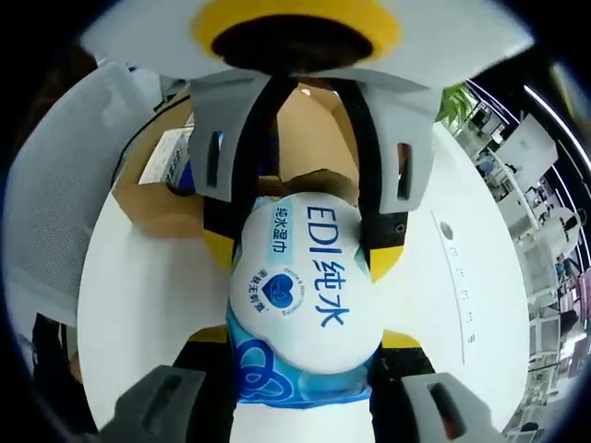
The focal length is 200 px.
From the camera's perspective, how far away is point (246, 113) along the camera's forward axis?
0.063 m

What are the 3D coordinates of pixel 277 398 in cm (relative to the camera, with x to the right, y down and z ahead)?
(-1.1, 6.9, 6.2)

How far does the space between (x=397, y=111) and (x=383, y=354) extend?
3.95 inches

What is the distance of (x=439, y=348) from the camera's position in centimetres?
19.5

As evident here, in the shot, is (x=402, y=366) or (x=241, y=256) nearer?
(x=402, y=366)

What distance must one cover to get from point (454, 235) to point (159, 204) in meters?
0.464

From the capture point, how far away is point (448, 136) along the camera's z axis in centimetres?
68.9

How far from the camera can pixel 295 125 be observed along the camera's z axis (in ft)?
0.646

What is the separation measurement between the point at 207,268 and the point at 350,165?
232mm

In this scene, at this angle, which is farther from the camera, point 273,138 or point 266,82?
point 273,138

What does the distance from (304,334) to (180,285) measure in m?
0.157

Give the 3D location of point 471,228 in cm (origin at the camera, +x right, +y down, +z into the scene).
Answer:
(40.9, -2.4, 34.6)

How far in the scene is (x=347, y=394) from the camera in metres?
0.065

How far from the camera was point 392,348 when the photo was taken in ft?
0.243

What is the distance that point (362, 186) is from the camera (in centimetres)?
8.8

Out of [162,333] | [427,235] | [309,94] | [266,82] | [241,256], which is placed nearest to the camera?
[266,82]

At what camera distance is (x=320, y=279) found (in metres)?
0.088

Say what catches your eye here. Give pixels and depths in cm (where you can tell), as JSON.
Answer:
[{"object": "brown cardboard shoe box", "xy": [157, 208], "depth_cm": 13.5}, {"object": "chair", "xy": [55, 221]}]
